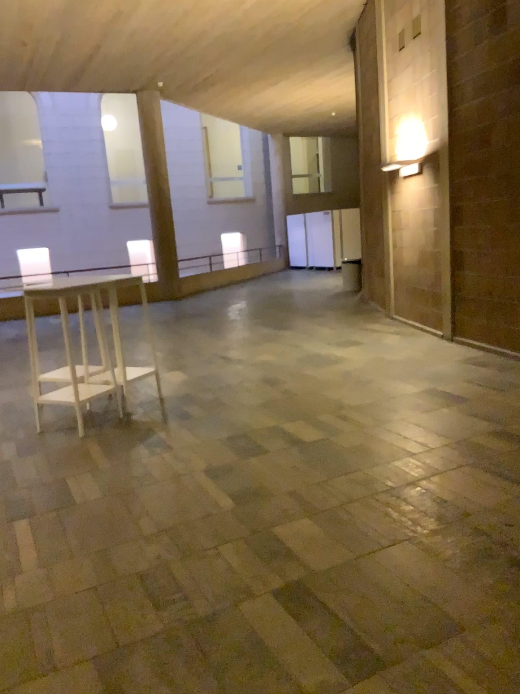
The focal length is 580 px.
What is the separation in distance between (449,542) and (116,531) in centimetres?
164

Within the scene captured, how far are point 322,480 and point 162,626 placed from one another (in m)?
1.42

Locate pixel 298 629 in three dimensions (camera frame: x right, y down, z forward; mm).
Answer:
(146, 1077, 2160)

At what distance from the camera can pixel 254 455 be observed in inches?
152

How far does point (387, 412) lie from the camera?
4.50 m

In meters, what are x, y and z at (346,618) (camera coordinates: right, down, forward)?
(0.33, 1.05, 2.20)

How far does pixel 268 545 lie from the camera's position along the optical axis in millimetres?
2752

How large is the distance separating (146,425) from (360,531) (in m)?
2.29

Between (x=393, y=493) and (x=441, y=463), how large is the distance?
1.64 feet

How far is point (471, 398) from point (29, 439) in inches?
138

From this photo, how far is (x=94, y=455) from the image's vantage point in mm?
4062

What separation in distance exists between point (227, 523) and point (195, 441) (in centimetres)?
126

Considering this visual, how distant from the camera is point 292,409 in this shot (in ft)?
15.6

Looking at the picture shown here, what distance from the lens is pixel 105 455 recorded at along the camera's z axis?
160 inches

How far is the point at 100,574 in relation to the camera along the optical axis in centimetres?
262

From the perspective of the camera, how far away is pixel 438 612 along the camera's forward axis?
2.19 metres

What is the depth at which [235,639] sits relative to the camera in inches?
83.9

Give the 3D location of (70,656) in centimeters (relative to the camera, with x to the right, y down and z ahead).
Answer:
(-69, 116, 212)
